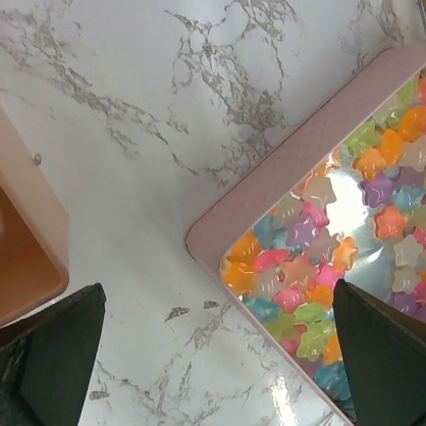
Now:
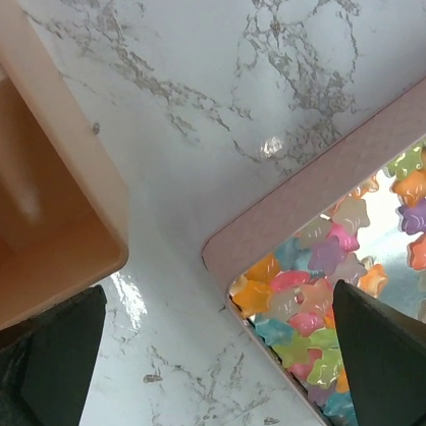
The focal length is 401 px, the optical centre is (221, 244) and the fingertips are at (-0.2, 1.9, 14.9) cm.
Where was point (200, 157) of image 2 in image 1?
[140, 169]
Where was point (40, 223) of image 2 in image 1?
out of view
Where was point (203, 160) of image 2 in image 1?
[143, 172]
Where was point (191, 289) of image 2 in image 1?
[136, 300]
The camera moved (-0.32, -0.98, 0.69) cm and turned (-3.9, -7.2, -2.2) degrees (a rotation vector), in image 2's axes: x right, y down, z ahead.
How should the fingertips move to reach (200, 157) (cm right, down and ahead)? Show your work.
Same point in image 1: (140, 169)
Lens distortion: small
With the camera's turn undone = (140, 169) rotated by (3.9, 7.2, 2.2) degrees = (194, 140)
Shift in y = 140 − 157 = -17 px
Pixels from centre = 140 − 244 = -104 px
Depth = (focal length × move down − pixels from centre × move ahead) ÷ shift = (401 × (-0.98) − (-104) × 0.69) ÷ (-17) = (-392.98 − (-71.76)) ÷ (-17) = -321.22 ÷ (-17) = 18.9 cm
Right of the camera = (x − centre x) × depth ÷ focal length = (200 − 221) × 18.9 ÷ 401 = -1.0 cm
Down from the camera = (y − centre y) × depth ÷ focal length = (157 − 244) × 18.9 ÷ 401 = -4.1 cm
From the fingertips = (right, down, depth) − fingertips = (-1.0, -4.1, 18.9) − (-0.2, 1.9, 14.9) = (-0.8, -6.0, 4.0) cm
Would the fingertips close on that exact spot? no
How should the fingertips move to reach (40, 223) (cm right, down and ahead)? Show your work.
Same point in image 1: out of view, so can't triangulate
Depth ≈ 18.5 cm
Right of the camera = (x − centre x) × depth ÷ focal length = (40 − 221) × 18.5 ÷ 401 = -8.4 cm
Down from the camera = (y − centre y) × depth ÷ focal length = (223 − 244) × 18.5 ÷ 401 = -1.0 cm
From the fingertips = (right, down, depth) − fingertips = (-8.4, -1.0, 18.5) − (-0.2, 1.9, 14.9) = (-8.2, -2.9, 3.6) cm
Would the fingertips close on that exact spot? no
